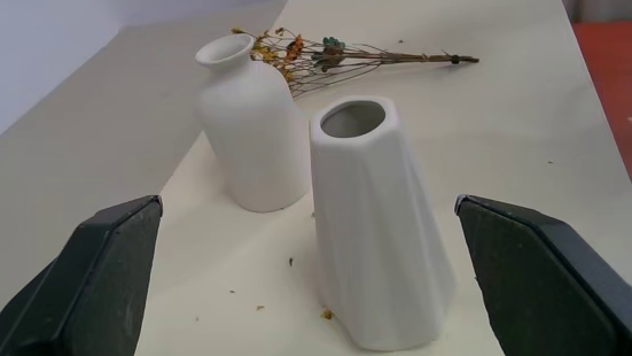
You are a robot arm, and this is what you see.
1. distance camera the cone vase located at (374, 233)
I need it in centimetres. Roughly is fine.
about 23cm
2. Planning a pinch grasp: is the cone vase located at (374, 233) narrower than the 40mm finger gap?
no
